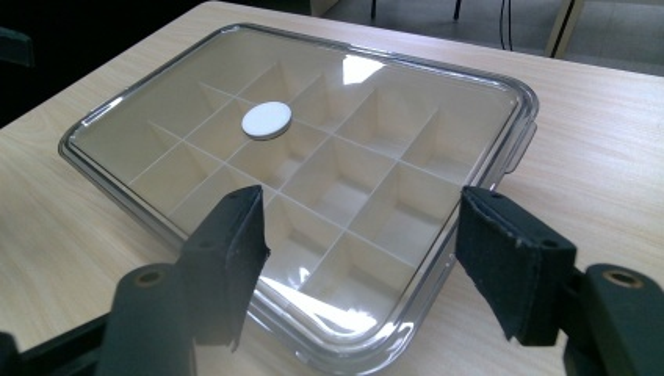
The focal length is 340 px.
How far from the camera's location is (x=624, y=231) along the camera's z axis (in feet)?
0.745

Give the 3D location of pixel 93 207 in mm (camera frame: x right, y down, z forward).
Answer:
(-232, 19, 329)

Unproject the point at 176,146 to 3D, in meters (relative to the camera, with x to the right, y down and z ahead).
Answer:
(-0.130, -0.035, 0.285)

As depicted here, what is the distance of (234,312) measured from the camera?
0.074 m

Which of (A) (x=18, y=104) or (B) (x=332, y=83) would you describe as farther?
(A) (x=18, y=104)

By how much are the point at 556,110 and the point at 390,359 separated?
0.285 meters

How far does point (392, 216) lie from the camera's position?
0.854 feet

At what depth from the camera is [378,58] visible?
268 mm

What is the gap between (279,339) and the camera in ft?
0.469

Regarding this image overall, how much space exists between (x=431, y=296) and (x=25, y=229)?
0.385 m

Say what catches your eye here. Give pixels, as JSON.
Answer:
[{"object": "lid", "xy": [345, 329]}]

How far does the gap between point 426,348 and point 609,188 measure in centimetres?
18.1

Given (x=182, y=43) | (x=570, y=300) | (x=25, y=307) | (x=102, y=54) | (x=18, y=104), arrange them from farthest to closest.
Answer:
(x=102, y=54) → (x=18, y=104) → (x=182, y=43) → (x=25, y=307) → (x=570, y=300)

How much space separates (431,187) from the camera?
230 mm

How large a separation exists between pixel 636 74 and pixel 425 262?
0.323 metres

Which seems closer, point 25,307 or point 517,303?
point 517,303

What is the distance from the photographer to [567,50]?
1359 mm

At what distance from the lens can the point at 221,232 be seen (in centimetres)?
7.4
